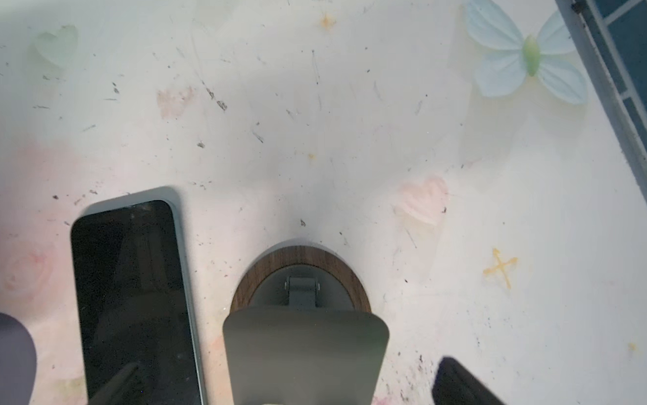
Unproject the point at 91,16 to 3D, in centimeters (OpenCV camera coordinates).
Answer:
(-18.3, -13.7, 23.7)

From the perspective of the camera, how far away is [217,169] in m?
0.234

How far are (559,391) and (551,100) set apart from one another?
0.193m

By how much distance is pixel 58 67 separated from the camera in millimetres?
228

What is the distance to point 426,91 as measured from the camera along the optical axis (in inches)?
10.32

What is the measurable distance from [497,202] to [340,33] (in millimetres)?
166

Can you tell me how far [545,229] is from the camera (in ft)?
0.849

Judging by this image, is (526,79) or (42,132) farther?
(526,79)

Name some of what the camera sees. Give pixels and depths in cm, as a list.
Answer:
- phone stand [303,369]: 15.2 cm
- table [266,85]: 24.7 cm

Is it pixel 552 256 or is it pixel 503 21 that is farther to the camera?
pixel 503 21

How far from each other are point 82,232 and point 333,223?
0.563 feet

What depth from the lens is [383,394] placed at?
0.749 feet

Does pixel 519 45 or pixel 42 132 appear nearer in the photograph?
pixel 42 132

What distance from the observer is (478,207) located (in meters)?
0.255

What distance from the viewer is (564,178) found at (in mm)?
266

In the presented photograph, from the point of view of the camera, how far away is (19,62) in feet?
0.738

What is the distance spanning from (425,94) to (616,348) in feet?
0.681

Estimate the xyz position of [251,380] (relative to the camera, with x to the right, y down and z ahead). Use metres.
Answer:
(-0.035, 0.078, 0.156)
